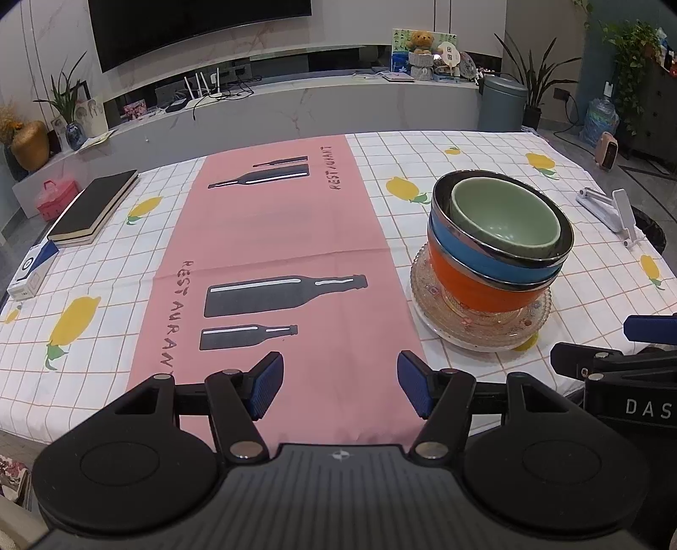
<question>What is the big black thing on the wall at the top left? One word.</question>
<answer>Television</answer>
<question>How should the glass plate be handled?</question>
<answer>Remove the bowls stacked on it first, then grip it gently by the rim and keep it level.</answer>
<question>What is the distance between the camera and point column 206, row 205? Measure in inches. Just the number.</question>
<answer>17.8</answer>
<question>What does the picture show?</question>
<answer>Black robot grippers face a table with a lemon-patterned cloth and a pink runner, holding stacked bowls on a glass plate, a black notebook and a small box, with a TV behind.</answer>
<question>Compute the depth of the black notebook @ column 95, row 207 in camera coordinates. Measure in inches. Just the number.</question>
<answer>17.8</answer>
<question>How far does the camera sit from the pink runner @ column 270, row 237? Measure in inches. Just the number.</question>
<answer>15.3</answer>
